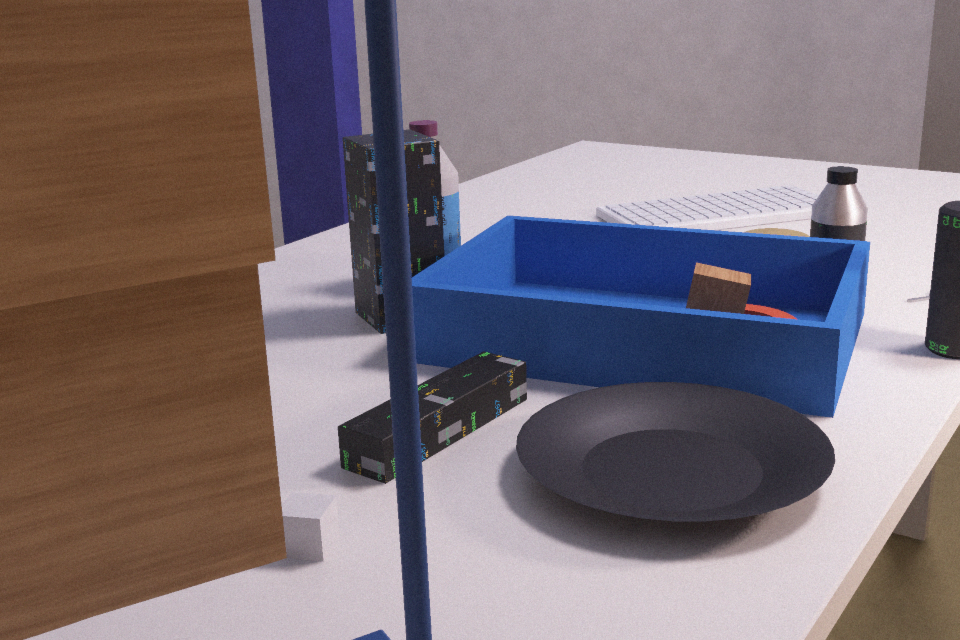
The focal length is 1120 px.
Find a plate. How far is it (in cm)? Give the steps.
Pixel: (675, 451)
Edges: (517, 451), (834, 451)
Size in pixels = 834 - 517 = 317 px
Real size ~ 22.2 cm
Depth = focal length * real size / size in pixels = 1120 * 22.2 / 317 = 78.4 cm
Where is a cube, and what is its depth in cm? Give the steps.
Pixel: (718, 289)
Edges: (691, 285), (747, 297)
Size in pixels = sqrt((747 - 691)**2 + (297 - 285)**2) = 57 px
Real size ~ 4.9 cm
Depth = focal length * real size / size in pixels = 1120 * 4.9 / 57 = 96.3 cm
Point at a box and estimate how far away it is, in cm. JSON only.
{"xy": [440, 413], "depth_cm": 84.9}
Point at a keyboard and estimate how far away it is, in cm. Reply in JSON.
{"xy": [716, 209], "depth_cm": 146.0}
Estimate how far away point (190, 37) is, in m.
0.397
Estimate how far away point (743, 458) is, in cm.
82.2
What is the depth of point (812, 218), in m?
1.165
